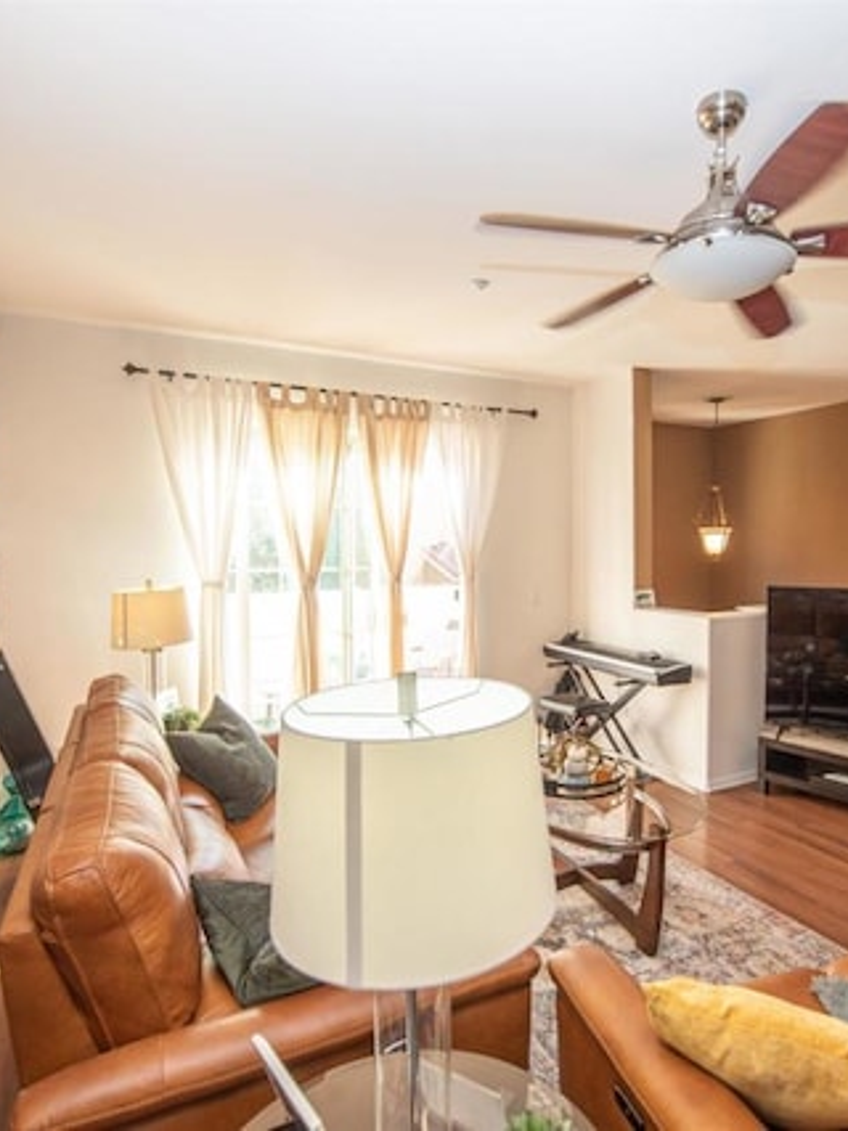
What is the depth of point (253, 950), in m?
1.444
